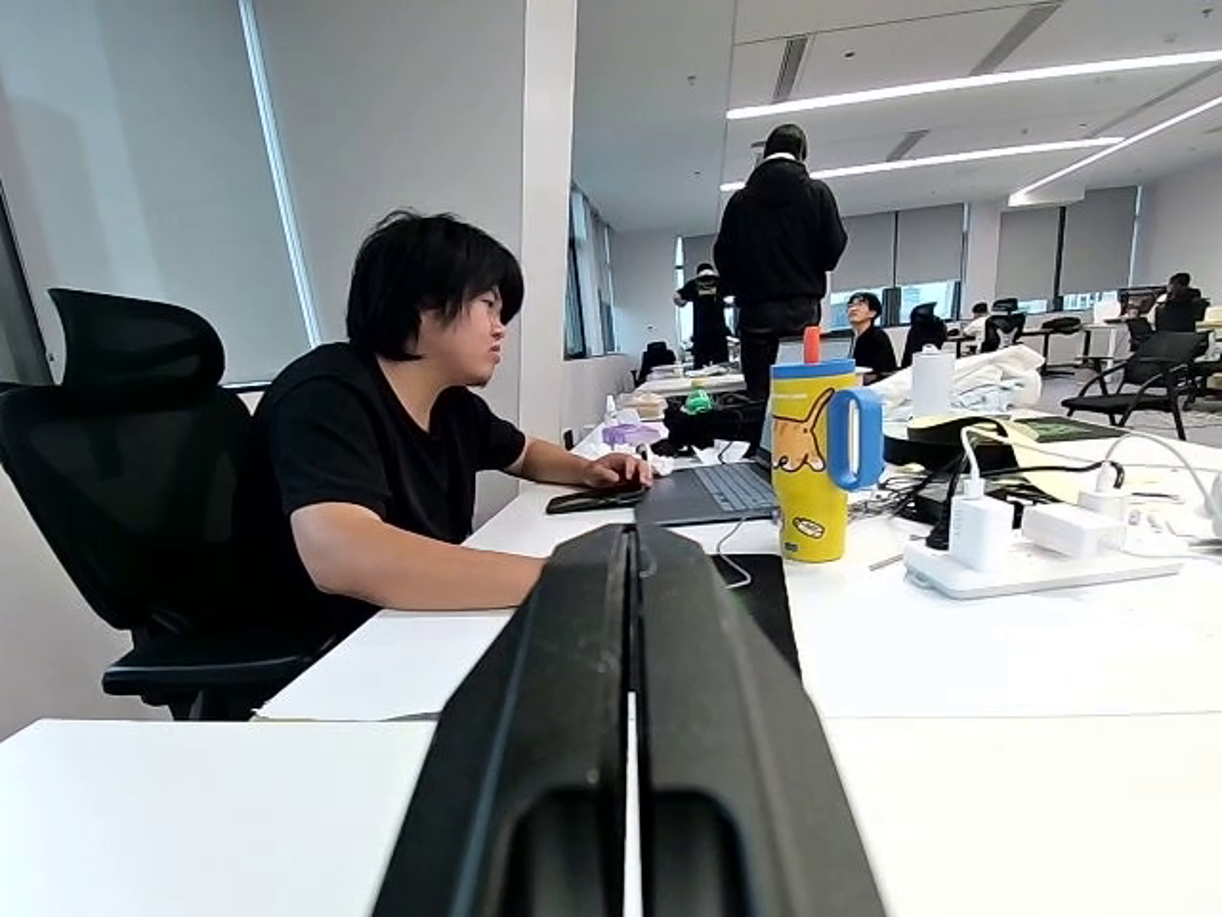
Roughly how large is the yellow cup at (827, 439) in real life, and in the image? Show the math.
Physical span ~ 20.3 cm
Edge pixels: (827, 362), (827, 560)
Span in pixels = 560 - 362 = 198 px
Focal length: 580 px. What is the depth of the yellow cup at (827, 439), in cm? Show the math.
Depth = focal length * physical span / span in pixels = 580 * 20.3 / 198 = 59.5 cm
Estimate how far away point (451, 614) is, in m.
0.559
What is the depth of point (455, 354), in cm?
82.3
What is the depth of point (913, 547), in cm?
56.8
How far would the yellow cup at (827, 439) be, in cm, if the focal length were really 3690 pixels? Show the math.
Depth = focal length * physical span / span in pixels = 3690 * 20.3 / 198 = 378.3 cm
